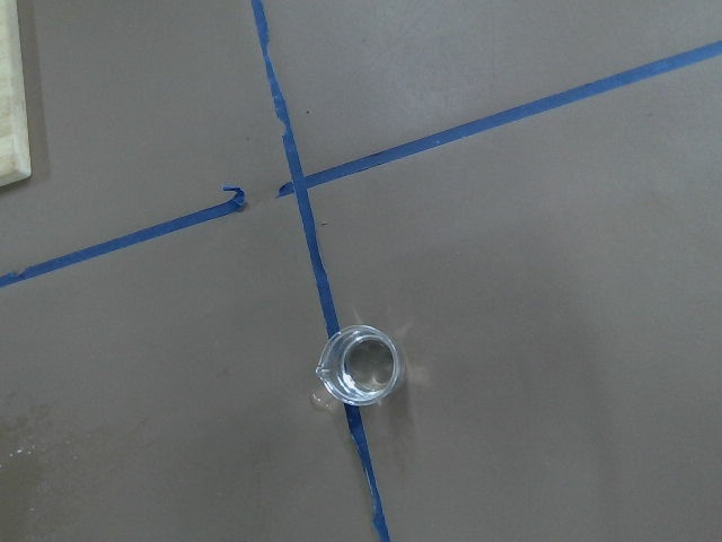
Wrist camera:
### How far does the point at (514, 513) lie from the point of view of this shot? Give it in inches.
approx. 13.8in

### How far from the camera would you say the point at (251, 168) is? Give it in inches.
approx. 16.9in

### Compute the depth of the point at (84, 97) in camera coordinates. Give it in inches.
approx. 18.6in

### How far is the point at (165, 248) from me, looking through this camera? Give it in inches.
approx. 17.0in

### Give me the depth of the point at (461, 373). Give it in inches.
approx. 14.6in

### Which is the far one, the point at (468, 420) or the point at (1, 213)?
the point at (1, 213)

